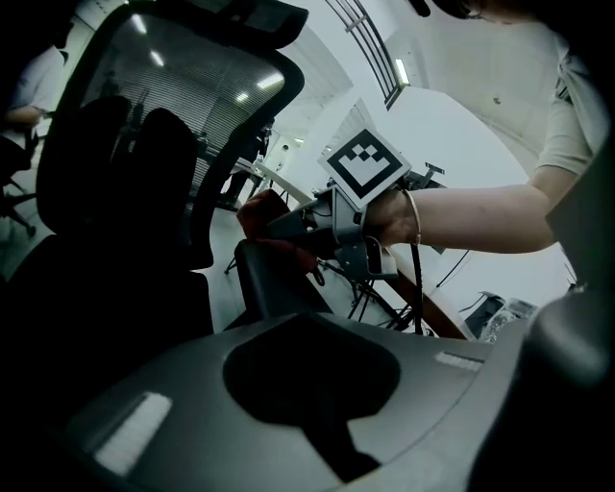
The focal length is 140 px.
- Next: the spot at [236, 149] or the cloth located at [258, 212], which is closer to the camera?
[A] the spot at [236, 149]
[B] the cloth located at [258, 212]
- B
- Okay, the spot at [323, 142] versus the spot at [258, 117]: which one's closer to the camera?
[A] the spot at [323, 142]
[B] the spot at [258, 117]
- B
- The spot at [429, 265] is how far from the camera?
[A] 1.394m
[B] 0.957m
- A
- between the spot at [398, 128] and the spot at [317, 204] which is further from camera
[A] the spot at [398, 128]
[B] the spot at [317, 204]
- A
